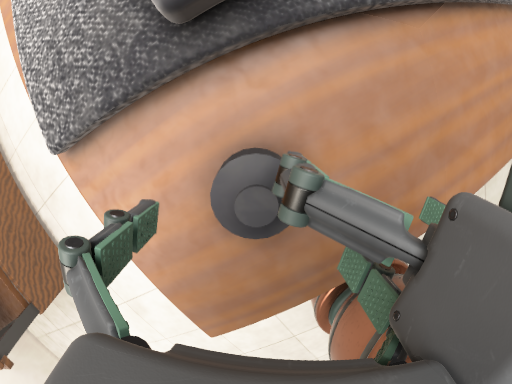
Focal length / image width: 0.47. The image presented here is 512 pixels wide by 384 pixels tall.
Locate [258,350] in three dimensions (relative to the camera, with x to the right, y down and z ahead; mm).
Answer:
(18, 1115, 1450)

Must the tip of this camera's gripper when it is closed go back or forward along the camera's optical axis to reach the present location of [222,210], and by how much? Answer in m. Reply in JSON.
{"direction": "forward", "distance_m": 0.067}

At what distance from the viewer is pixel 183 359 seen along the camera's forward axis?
0.038m

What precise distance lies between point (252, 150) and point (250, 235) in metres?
0.086

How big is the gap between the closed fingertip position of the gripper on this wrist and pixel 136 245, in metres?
0.079

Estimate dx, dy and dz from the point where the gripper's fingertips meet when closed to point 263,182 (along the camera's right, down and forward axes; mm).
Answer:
(9, -42, 48)

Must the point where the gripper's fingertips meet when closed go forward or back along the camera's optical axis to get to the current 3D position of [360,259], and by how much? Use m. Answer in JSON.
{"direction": "back", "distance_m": 0.022}

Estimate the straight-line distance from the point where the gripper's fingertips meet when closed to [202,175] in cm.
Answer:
12.1

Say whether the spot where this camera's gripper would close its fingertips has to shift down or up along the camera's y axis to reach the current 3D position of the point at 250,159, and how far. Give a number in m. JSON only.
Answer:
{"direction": "up", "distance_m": 0.063}

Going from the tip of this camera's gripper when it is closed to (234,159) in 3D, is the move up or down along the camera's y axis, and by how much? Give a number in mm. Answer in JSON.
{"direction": "up", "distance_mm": 63}

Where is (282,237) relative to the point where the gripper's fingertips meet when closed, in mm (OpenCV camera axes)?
(34, 22, 122)

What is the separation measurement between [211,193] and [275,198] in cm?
6.3

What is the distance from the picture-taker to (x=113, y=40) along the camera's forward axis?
17.6 cm

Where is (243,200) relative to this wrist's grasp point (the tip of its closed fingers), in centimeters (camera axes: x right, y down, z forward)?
(-0.9, -2.6, 4.6)

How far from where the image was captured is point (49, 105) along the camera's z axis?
19.2 cm

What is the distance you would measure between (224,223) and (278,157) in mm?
85

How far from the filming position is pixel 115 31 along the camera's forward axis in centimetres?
17.3

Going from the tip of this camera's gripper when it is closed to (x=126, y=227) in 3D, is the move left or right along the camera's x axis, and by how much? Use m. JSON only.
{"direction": "left", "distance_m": 0.065}

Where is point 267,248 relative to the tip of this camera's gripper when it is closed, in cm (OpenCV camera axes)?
(1.6, 3.7, 12.7)

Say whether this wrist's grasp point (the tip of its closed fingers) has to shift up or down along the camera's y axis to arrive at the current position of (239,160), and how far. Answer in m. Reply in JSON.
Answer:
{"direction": "up", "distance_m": 0.062}
